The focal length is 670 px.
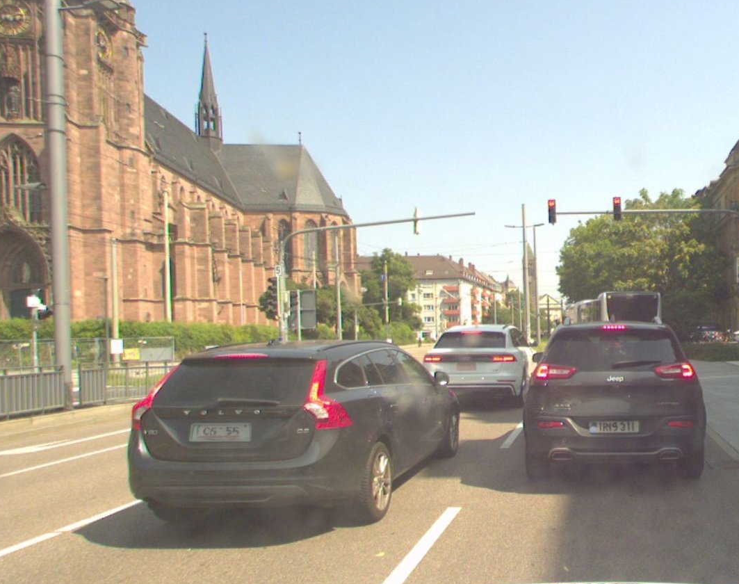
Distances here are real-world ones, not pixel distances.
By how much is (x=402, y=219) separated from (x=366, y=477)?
1963 centimetres

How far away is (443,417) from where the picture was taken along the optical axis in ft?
25.6

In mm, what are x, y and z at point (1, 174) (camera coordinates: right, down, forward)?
(-29332, -9667, 71378)

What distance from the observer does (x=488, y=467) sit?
746 centimetres

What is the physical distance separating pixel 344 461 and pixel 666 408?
9.46ft

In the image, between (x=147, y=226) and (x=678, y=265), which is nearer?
(x=678, y=265)

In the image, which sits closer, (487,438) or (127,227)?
(487,438)

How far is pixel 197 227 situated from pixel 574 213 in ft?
199

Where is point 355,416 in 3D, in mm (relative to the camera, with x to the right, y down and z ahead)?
(-50, 937, 5341)

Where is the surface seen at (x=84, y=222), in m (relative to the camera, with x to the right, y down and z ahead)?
(-22.66, -5.71, 69.07)

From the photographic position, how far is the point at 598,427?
593cm

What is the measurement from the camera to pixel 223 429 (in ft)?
17.9

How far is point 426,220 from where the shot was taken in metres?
24.2

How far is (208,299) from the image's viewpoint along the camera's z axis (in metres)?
78.1

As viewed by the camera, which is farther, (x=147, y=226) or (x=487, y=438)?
(x=147, y=226)

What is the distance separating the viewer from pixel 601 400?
19.4ft

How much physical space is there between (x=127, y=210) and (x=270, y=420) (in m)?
74.4

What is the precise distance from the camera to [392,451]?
241 inches

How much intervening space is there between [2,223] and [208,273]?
56.0ft

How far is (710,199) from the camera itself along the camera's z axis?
65.0 metres

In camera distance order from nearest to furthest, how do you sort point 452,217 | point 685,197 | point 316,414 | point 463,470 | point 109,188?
point 316,414 → point 463,470 → point 452,217 → point 685,197 → point 109,188

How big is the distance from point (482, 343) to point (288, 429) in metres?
7.91

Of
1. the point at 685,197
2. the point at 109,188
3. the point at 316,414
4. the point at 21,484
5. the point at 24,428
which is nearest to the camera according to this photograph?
the point at 316,414
